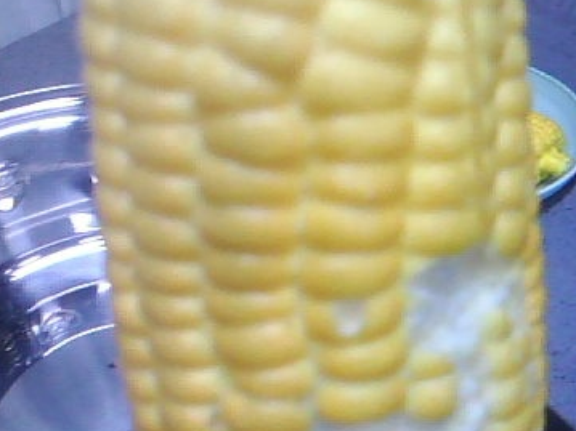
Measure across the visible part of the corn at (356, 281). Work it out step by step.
True span ≈ 4.5 cm
Edge pixels: (115, 298), (539, 269)
Span in pixels = √((539 - 115)² + (298 - 269)²) = 425 px
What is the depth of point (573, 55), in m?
0.727
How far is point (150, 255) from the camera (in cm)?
7.6
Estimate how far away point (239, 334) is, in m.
0.075
